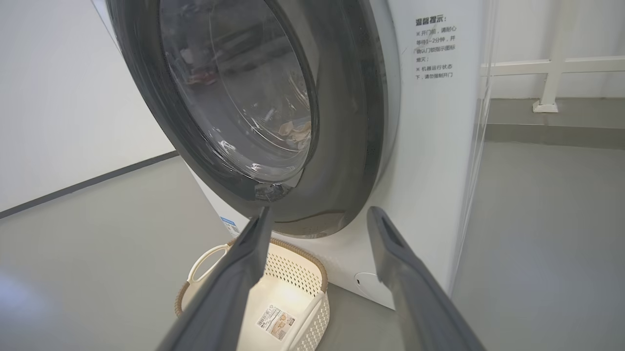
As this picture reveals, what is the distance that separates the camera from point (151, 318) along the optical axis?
22.78 inches

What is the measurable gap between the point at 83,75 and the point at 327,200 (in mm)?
1477

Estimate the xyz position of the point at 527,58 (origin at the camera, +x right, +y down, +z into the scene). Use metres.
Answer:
(0.671, -0.372, 0.713)

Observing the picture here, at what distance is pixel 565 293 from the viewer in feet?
1.29

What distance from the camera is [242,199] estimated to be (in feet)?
1.39

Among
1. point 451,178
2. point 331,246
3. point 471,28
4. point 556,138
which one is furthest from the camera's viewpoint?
point 556,138

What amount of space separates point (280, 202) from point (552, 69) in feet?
2.93

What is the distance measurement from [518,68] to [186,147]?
3.173 ft

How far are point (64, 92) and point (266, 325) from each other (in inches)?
57.63

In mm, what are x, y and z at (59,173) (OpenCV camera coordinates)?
(-1420, -18, 1254)

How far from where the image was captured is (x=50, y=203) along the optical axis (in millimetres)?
1379

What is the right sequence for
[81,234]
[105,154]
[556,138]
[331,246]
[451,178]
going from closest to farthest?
[451,178] < [331,246] < [556,138] < [81,234] < [105,154]

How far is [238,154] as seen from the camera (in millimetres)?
431

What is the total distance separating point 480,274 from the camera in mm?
463

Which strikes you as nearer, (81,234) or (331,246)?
(331,246)

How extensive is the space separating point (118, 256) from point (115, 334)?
0.34 m

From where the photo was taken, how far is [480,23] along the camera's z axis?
16.0cm

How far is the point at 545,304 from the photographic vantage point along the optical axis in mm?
390

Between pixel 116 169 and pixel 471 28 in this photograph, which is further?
pixel 116 169

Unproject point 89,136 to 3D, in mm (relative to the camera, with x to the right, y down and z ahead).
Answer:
(-1206, -213, 1221)

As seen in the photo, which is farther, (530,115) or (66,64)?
(66,64)

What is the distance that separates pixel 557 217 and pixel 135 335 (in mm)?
1025

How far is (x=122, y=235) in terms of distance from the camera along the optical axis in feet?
3.02
